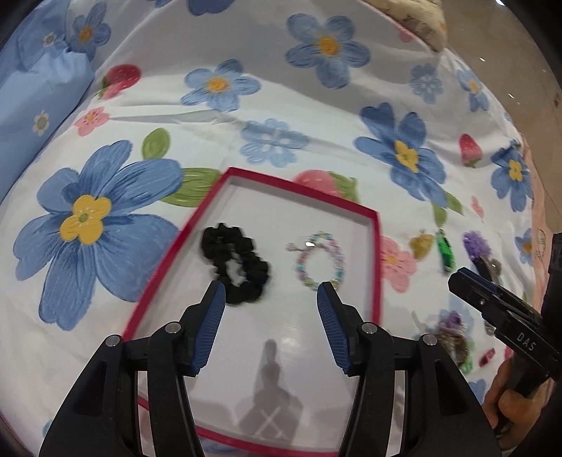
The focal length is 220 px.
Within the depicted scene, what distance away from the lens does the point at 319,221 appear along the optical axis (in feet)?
0.896

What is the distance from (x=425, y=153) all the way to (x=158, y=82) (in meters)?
0.630

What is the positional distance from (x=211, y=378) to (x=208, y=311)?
0.112 metres

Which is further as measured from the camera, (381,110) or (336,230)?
(381,110)

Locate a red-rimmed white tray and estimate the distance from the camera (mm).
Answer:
(376, 260), 227 mm

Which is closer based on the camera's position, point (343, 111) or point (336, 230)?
point (336, 230)

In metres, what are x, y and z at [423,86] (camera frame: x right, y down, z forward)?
(0.369, -0.350, 0.335)

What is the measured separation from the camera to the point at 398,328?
19.9 centimetres

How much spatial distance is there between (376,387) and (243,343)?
0.150m

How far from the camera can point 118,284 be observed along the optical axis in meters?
0.170

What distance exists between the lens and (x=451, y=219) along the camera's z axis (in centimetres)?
33.6

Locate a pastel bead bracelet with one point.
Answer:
(321, 259)

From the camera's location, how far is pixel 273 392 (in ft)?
0.492

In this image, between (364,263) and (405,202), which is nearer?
(364,263)

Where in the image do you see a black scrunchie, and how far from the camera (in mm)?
(236, 263), 211 mm

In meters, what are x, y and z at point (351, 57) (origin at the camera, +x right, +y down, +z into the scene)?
(0.162, -0.348, 0.309)

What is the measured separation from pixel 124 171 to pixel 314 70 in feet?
1.234

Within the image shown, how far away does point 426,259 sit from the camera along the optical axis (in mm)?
263

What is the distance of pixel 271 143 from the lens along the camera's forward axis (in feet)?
1.106

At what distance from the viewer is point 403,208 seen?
0.309m
